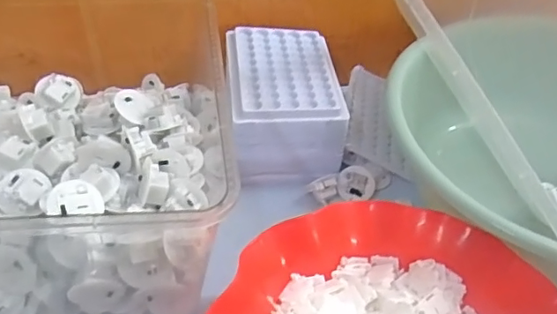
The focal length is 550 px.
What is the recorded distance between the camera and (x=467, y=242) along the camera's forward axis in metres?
0.382

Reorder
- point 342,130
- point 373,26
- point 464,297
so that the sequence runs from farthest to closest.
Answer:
point 373,26 > point 342,130 > point 464,297

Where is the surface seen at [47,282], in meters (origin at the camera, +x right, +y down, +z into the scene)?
(-0.148, 0.080, 0.349)

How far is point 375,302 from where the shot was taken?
14.82 inches

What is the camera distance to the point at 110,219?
0.891ft

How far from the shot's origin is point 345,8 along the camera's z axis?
22.40 inches

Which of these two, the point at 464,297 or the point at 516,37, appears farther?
the point at 516,37

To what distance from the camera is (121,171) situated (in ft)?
1.212

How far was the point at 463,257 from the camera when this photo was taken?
38.3 centimetres

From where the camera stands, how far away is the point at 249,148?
462 mm

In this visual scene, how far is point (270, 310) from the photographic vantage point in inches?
13.87

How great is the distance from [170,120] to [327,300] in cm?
16.6

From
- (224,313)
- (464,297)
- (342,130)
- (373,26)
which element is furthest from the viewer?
(373,26)

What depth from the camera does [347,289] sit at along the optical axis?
371 millimetres

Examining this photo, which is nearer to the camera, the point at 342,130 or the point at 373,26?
the point at 342,130

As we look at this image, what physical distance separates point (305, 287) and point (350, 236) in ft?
0.161

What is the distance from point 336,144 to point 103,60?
0.819ft

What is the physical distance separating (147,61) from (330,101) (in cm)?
20.2

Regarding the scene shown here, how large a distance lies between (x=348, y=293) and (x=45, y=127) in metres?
0.246

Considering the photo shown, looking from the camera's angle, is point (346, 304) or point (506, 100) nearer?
point (346, 304)

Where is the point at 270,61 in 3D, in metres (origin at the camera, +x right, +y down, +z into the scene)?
(-0.008, -0.086, 0.494)

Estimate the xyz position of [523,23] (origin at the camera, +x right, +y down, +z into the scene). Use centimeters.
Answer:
(22.3, -12.2, 49.8)

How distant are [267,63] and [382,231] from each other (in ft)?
0.622
